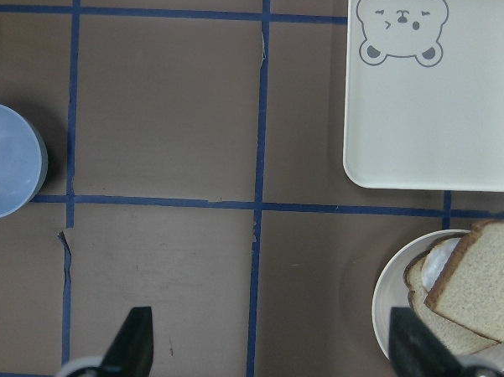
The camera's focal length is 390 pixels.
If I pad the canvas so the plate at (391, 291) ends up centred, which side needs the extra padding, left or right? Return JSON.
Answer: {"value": "right"}
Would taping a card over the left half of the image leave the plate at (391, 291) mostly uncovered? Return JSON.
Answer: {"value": "yes"}
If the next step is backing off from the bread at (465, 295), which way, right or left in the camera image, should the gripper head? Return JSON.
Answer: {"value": "left"}
